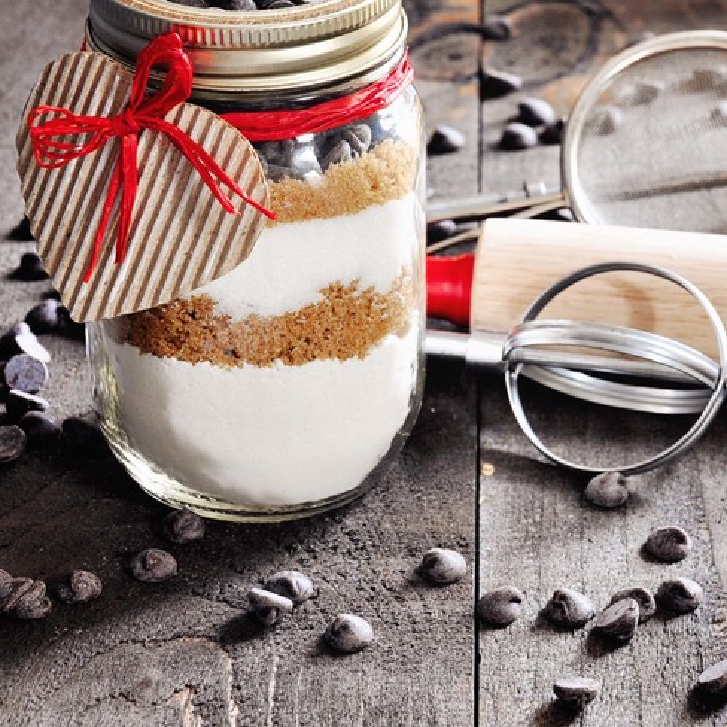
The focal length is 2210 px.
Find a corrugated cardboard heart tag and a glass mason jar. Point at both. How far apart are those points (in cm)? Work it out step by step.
Corrugated cardboard heart tag: pixel (154, 195), depth ≈ 49.8 cm
Glass mason jar: pixel (315, 268), depth ≈ 51.5 cm
Offset across the image ≈ 3.8 cm
Depth offset = 51.5 - 49.8 = 1.7 cm
Straight-line distance = √(offset across the image² + depth offset²) = √(3.8² + 1.7²) = 4.2 cm
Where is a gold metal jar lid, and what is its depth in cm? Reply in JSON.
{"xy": [259, 35], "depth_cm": 48.6}
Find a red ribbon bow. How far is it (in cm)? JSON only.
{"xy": [125, 128], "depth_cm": 49.4}
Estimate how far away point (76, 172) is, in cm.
50.3
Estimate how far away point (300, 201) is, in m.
0.505
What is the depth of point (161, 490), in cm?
55.6
